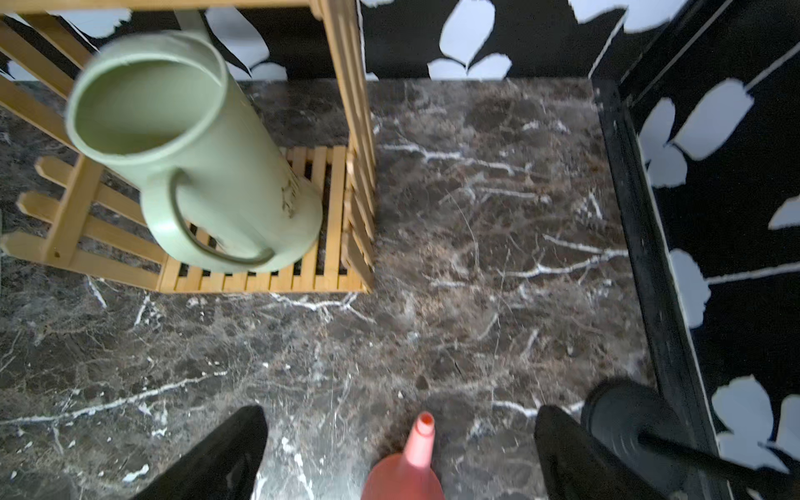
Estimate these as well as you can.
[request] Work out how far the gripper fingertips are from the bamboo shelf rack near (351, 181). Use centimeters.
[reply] 20.5
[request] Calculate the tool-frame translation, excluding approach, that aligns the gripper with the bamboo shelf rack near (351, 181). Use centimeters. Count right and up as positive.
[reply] (-4.4, 3.0)
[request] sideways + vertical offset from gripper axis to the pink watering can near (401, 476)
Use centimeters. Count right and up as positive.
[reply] (0.3, -19.1)
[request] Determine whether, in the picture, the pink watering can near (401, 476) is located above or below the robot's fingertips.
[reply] below
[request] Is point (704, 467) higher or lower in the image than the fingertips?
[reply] lower
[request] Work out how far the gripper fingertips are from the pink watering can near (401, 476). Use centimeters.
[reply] 20.7
